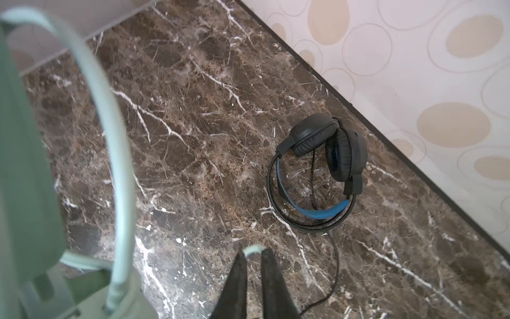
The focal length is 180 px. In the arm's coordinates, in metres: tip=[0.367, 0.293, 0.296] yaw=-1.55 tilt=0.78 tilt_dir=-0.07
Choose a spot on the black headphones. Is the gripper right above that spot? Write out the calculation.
Black headphones: pixel (321, 129)
Going straight down, the gripper lands at: (240, 229)
Gap right in the picture ≈ 0.143 m
Gap up in the picture ≈ 0.164 m
Picture right, in the arm's axes = (cos(yaw), sin(yaw)) = (cos(-1.55), sin(-1.55)) = (0.021, -1.000)
Picture up, in the arm's axes = (-sin(yaw), cos(yaw)) = (1.000, 0.021)
Move = gap right · picture right + gap up · picture up = 0.143 · (0.021, -1.000) + 0.164 · (1.000, 0.021) = (0.167, -0.140) m
Goal = tip + move = (0.367, 0.293) + (0.167, -0.140) = (0.534, 0.153) m
Length of the move = √(0.167² + (-0.140)²) = 0.218 m
Lined up (within 0.02 m)? 0.218 ≥ 0.02, so no
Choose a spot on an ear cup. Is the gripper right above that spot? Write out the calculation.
Ear cup: pixel (339, 156)
Going straight down, the gripper lands at: (240, 229)
Gap right in the picture ≈ 0.184 m
Gap up in the picture ≈ 0.122 m
Picture right, in the arm's axes = (cos(yaw), sin(yaw)) = (cos(-1.55), sin(-1.55)) = (0.021, -1.000)
Picture up, in the arm's axes = (-sin(yaw), cos(yaw)) = (1.000, 0.021)
Move = gap right · picture right + gap up · picture up = 0.184 · (0.021, -1.000) + 0.122 · (1.000, 0.021) = (0.126, -0.181) m
Goal = tip + move = (0.367, 0.293) + (0.126, -0.181) = (0.493, 0.112) m
Length of the move = √(0.126² + (-0.181)²) = 0.221 m
Lined up (within 0.02 m)? 0.221 ≥ 0.02, so no
